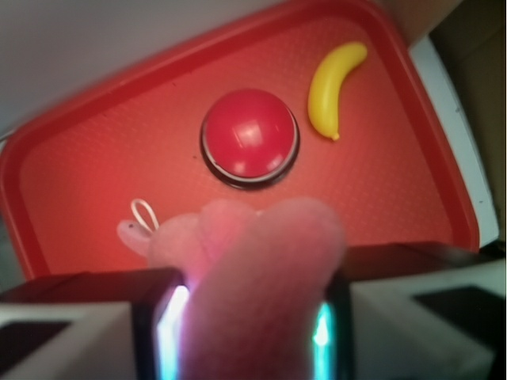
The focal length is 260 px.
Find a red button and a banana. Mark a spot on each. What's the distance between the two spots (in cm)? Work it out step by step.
Red button: at (250, 134), depth ≈ 20.6 cm
Banana: at (344, 58), depth ≈ 21.9 cm
Difference across the image ≈ 10.7 cm
Depth difference = 21.9 - 20.6 = 1.3 cm
Total distance = √(difference across the image² + depth difference²) = √(10.7² + 1.3²) = 10.8 cm
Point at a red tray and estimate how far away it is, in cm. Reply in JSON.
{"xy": [119, 144], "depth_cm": 24.4}
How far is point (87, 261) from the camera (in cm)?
24.3
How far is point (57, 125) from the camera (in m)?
0.24
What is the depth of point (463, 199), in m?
0.22
